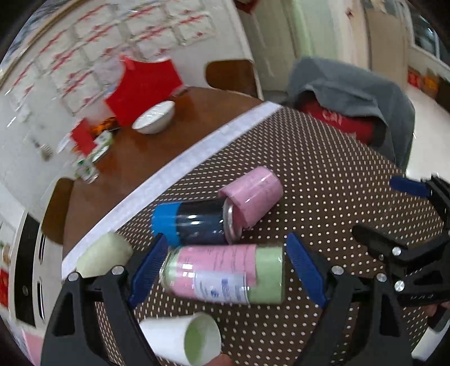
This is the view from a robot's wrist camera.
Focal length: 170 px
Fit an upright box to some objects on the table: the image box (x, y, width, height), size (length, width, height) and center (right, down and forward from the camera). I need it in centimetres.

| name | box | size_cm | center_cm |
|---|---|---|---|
| pink cup | [219, 166, 64, 62] | [7.3, 4.4, 6.3] | [4.3, 2.3, 23.1] |

